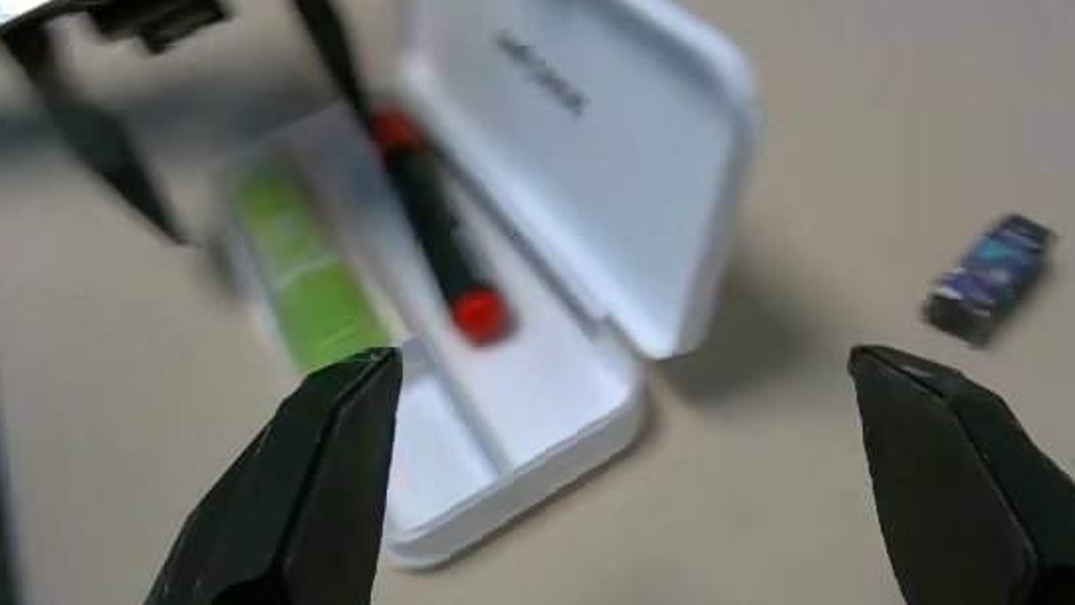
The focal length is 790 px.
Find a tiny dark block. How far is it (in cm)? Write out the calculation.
Location: (994, 276)
Edges: (962, 254), (1020, 302)
Apparent span = √((1020 − 962)² + (302 − 254)²) = 75 px
Real span ≈ 2.2 cm
Depth = focal length × real span ÷ apparent span = 790 × 2.2 ÷ 75 = 23.2 cm
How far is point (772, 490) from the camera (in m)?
0.209
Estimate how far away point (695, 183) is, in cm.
17.9
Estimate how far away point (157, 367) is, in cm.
26.4
